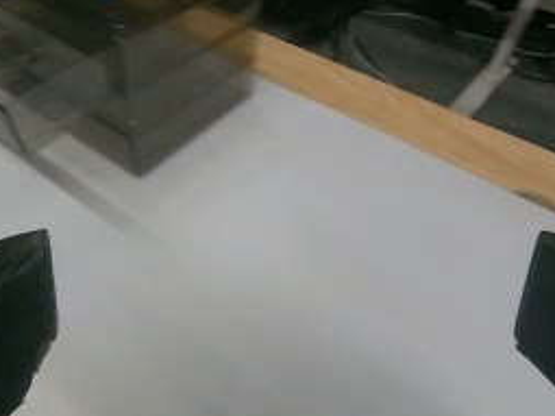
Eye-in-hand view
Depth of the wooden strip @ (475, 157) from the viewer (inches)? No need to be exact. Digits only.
16
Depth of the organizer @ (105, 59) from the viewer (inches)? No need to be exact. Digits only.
10
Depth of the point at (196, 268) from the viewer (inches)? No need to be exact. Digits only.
11
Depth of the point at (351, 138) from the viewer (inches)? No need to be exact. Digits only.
15
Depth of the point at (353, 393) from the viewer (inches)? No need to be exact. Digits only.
10
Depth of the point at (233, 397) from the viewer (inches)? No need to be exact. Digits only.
9
